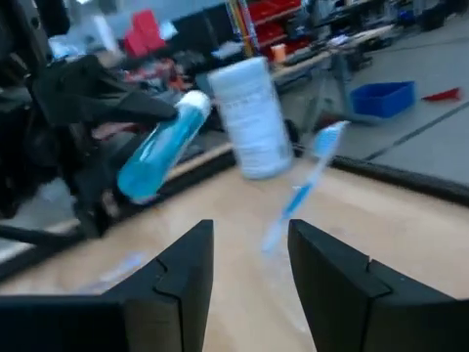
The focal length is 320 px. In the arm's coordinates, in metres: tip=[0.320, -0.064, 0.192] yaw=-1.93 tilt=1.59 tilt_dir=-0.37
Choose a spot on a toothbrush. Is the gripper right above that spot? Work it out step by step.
Toothbrush: at (309, 183)
Where the gripper would land: below the picture
Error right in the picture ≈ 0.053 m
Error up in the picture ≈ 0.203 m
Picture right, in the arm's axes = (cos(yaw), sin(yaw)) = (cos(-1.93), sin(-1.93)) = (-0.352, -0.936)
Picture up, in the arm's axes = (-sin(yaw), cos(yaw)) = (0.936, -0.352)
Move = error right * picture right + error up * picture up = 0.053 * (-0.352, -0.936) + 0.203 * (0.936, -0.352) = (0.171, -0.121) m
New position = tip + move = (0.320, -0.064) + (0.171, -0.121) = (0.491, -0.185) m
Length of the move = sqrt(0.171^2 + (-0.121)^2) = 0.209 m
Lined up (within 0.02 m)? 0.209 >= 0.02, so no
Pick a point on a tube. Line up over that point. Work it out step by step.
Tube: at (161, 147)
Where the gripper would land: below the picture
Error right in the picture ≈ -0.035 m
Error up in the picture ≈ 0.069 m
Picture right, in the arm's axes = (cos(yaw), sin(yaw)) = (cos(-1.93), sin(-1.93)) = (-0.352, -0.936)
Picture up, in the arm's axes = (-sin(yaw), cos(yaw)) = (0.936, -0.352)
Move = error right * picture right + error up * picture up = -0.035 * (-0.352, -0.936) + 0.069 * (0.936, -0.352) = (0.077, 0.008) m
New position = tip + move = (0.320, -0.064) + (0.077, 0.008) = (0.397, -0.056) m
Length of the move = sqrt(0.077^2 + 0.008^2) = 0.077 m
Already lined up (within 0.02 m)? 0.077 >= 0.02, so no
